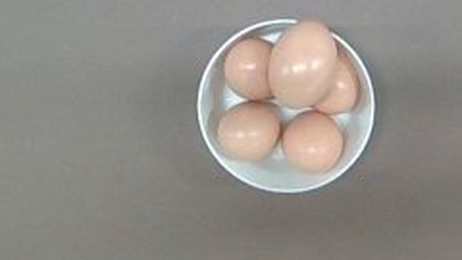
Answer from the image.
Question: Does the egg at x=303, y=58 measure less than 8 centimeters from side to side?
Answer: Yes

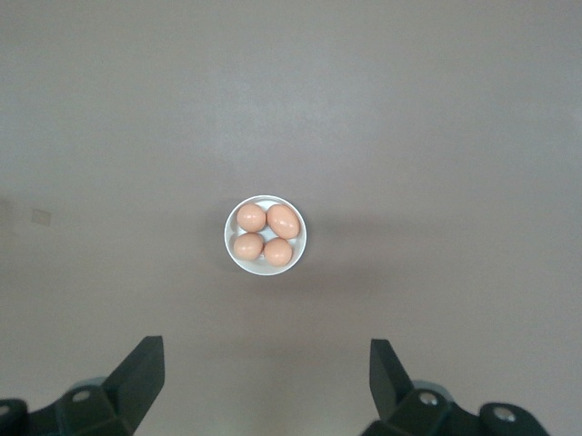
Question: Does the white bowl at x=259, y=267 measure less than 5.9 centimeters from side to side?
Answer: No

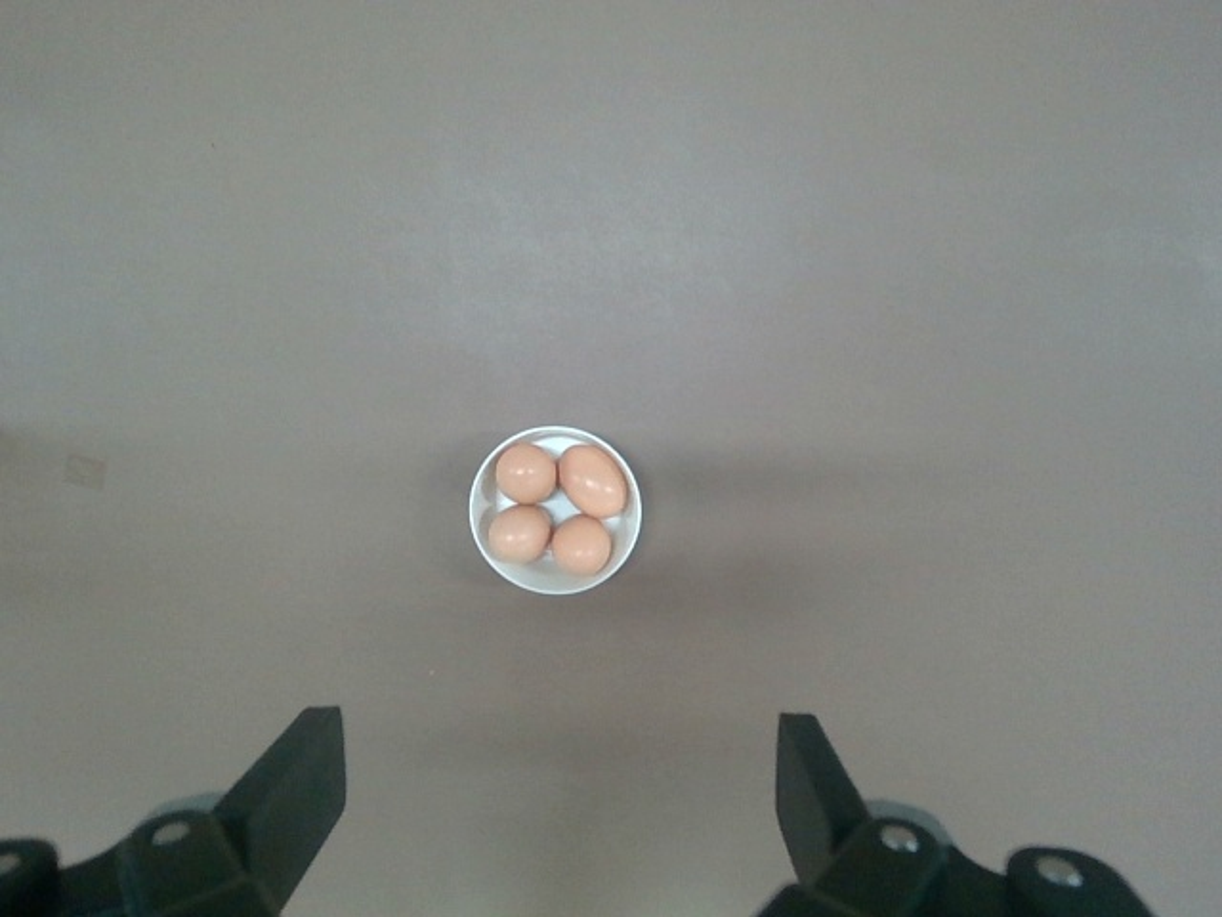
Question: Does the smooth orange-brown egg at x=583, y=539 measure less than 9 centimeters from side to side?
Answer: Yes

